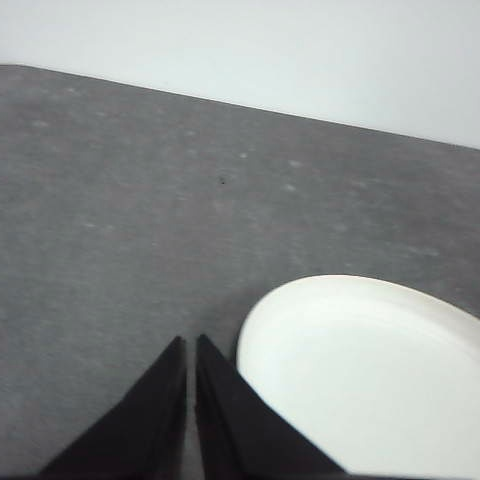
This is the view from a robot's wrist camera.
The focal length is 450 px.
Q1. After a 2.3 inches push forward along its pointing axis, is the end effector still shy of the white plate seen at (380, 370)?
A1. yes

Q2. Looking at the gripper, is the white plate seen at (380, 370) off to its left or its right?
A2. right

